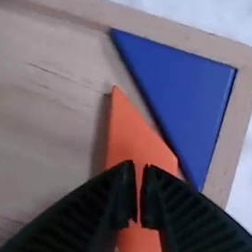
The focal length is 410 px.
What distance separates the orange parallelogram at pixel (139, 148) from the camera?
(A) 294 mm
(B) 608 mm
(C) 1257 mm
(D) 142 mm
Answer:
(D)
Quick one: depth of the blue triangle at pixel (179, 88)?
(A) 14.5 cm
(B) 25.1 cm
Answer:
(A)
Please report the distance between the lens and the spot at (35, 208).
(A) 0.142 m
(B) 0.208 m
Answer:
(A)
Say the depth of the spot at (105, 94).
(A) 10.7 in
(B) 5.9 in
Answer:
(B)
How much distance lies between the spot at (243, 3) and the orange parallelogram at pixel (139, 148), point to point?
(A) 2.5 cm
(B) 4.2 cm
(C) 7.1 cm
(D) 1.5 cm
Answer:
(C)
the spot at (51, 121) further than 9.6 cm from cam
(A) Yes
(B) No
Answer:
(A)
